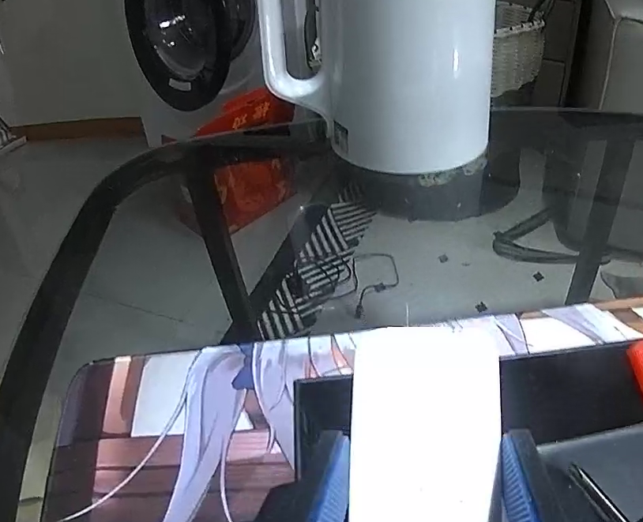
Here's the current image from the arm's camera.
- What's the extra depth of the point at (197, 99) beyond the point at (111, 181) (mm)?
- 707 millimeters
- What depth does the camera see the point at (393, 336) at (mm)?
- 128 millimeters
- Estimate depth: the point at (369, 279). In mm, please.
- 303 millimeters
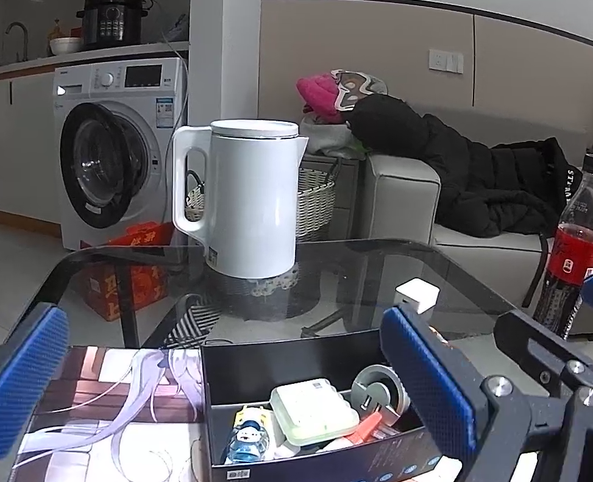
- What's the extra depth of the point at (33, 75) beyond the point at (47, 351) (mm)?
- 1206 millimeters
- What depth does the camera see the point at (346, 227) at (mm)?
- 1431 millimeters
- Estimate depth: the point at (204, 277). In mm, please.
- 544 millimeters
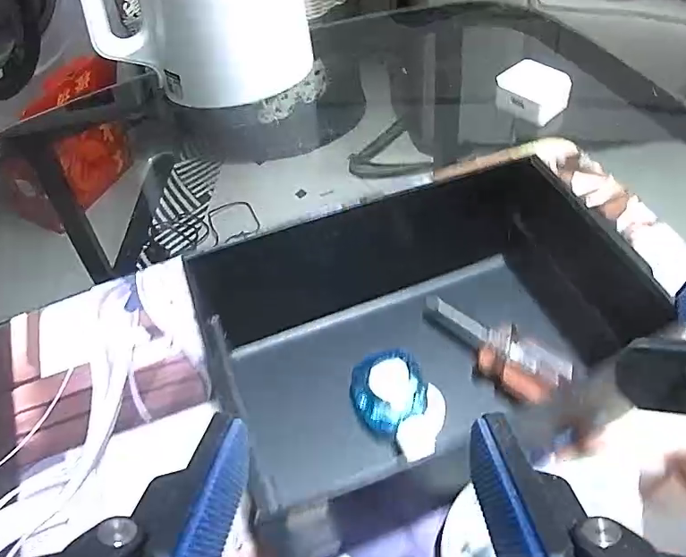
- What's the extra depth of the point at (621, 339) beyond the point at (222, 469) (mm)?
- 125 millimeters
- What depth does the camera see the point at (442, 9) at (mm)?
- 583 millimeters
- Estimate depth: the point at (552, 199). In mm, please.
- 245 millimeters
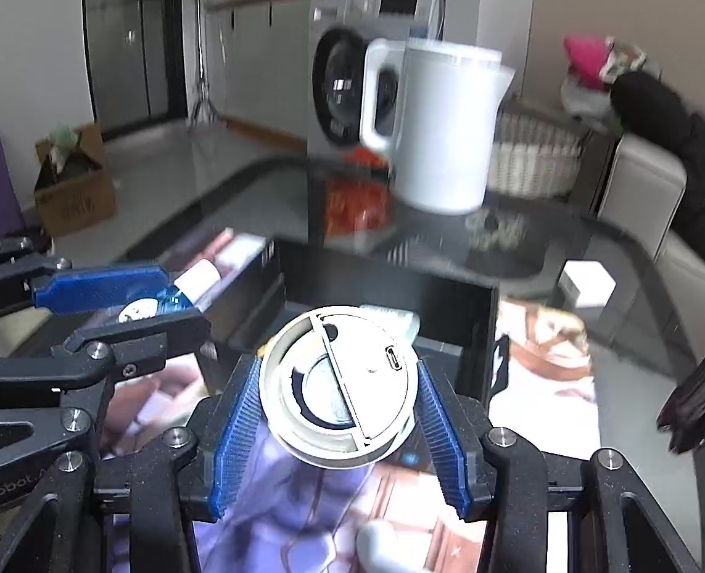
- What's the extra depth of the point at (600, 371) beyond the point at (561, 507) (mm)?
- 220 millimeters
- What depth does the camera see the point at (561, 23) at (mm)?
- 1092 millimeters
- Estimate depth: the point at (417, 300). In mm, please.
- 284 millimeters
